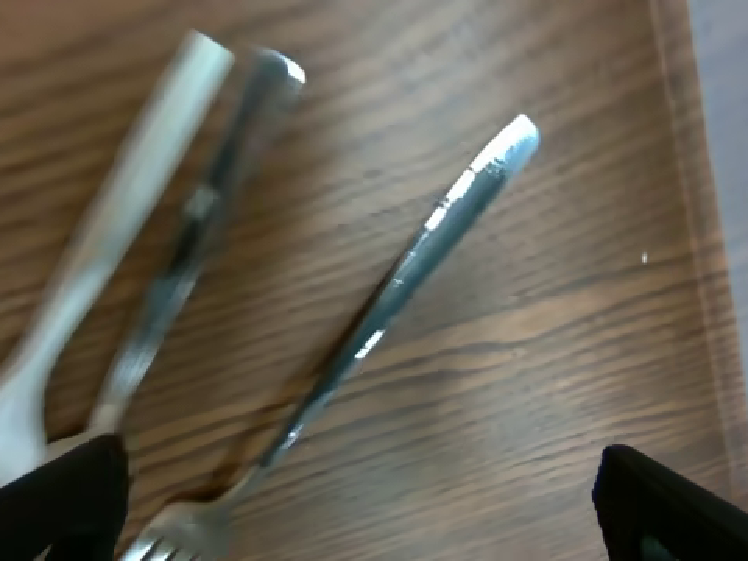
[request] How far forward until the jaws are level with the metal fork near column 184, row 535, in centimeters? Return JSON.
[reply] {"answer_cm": 4.0}
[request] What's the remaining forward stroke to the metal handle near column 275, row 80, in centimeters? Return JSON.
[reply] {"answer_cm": 7.2}
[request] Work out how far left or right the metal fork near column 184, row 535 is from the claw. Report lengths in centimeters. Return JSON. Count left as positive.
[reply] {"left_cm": 5.8}
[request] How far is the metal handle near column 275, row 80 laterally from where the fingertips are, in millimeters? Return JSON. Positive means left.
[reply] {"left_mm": 23}
